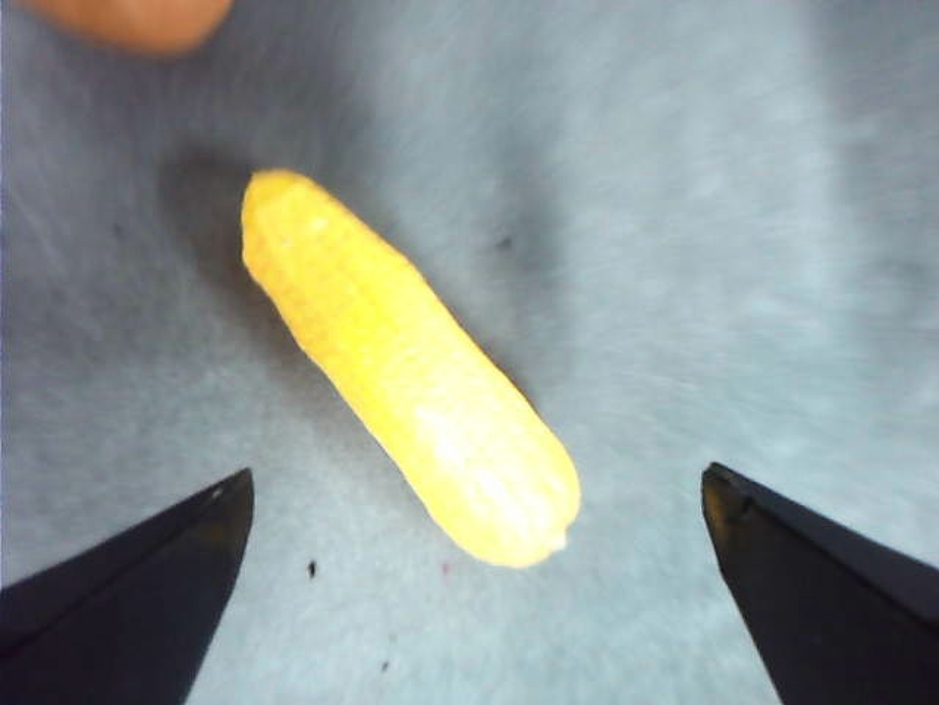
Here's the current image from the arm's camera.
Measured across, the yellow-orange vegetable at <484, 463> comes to 3.8 cm.
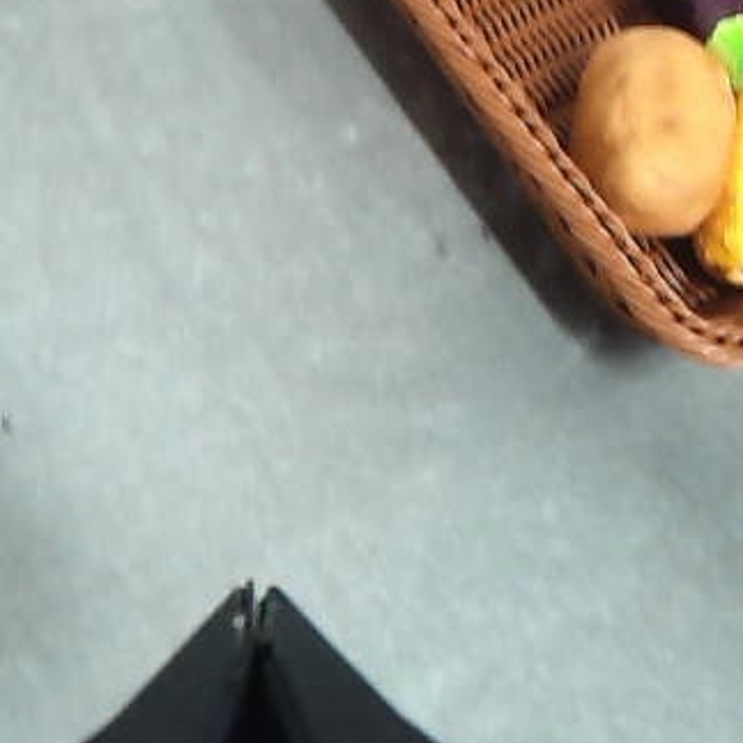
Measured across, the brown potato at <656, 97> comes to 5.6 cm.
